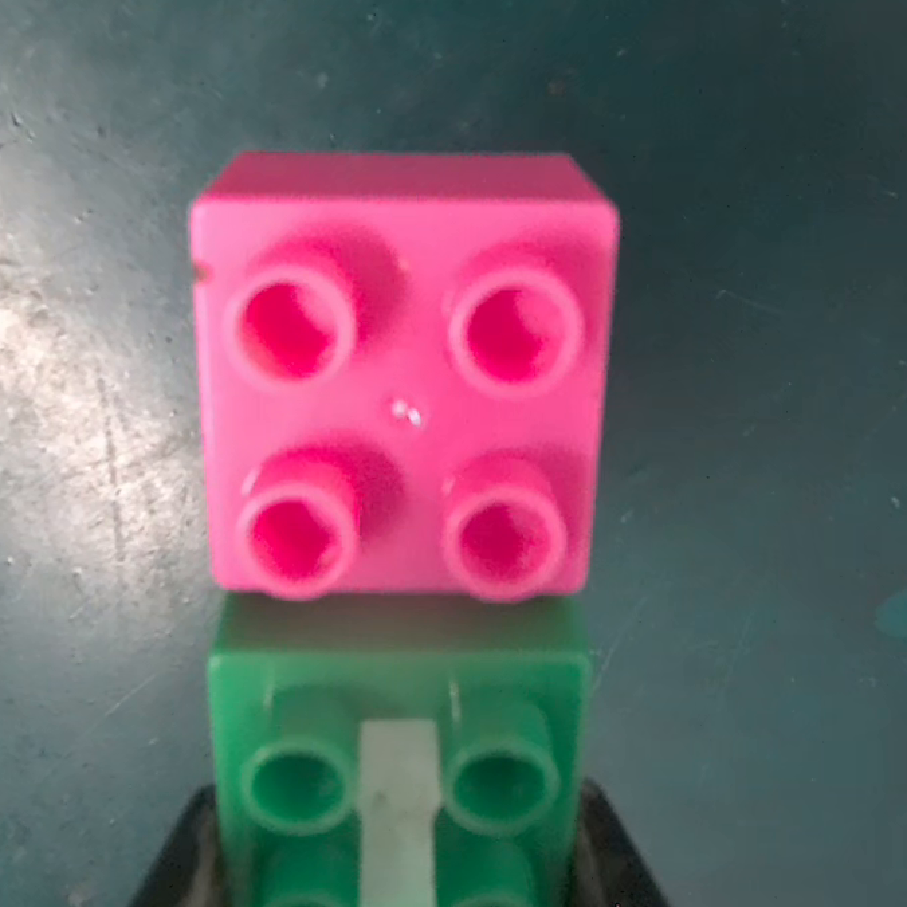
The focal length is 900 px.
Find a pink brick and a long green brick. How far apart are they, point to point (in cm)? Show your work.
Pink brick: pixel (400, 376), depth ≈ 7.1 cm
Long green brick: pixel (393, 879), depth ≈ 7.7 cm
Difference across the image ≈ 4.0 cm
Depth difference = 7.7 − 7.1 = 0.6 cm
Total distance = √(difference across the image² + depth difference²) = √(4.0² + 0.6²) = 4.0 cm
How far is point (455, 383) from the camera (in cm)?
7.1
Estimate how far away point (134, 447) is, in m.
0.18
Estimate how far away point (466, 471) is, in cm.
7.2
